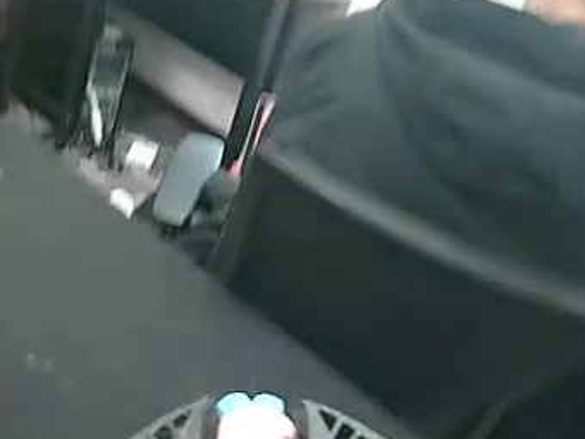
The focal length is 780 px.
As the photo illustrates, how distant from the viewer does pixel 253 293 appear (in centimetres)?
75.4

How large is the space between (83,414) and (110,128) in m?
2.243

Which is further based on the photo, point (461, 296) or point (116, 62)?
point (116, 62)

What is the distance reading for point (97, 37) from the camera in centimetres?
254.4

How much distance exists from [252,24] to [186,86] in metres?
0.402

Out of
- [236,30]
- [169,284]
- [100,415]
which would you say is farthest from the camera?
[236,30]

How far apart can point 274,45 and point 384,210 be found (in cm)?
194.2

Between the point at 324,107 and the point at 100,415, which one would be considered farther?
the point at 324,107

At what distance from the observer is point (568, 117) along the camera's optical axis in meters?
0.697

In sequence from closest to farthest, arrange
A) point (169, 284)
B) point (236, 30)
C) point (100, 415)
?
point (100, 415)
point (169, 284)
point (236, 30)

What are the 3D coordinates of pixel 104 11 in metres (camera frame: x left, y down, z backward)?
(0.582, -0.641, -2.494)

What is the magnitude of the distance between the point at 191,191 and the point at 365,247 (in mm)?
509

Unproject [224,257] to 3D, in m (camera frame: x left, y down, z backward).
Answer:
(0.067, 0.037, -0.769)

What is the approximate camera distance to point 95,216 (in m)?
0.686

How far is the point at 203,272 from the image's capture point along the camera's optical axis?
658 mm

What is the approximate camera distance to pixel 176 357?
548 mm

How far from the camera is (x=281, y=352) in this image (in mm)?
591

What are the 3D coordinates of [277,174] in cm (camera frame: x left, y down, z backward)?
(1.3, -4.0, -70.8)

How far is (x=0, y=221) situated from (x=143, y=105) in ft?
7.763

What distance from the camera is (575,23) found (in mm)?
749

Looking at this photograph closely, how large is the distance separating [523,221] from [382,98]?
0.565ft

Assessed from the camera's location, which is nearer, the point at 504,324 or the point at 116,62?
the point at 504,324

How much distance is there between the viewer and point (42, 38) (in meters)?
2.473
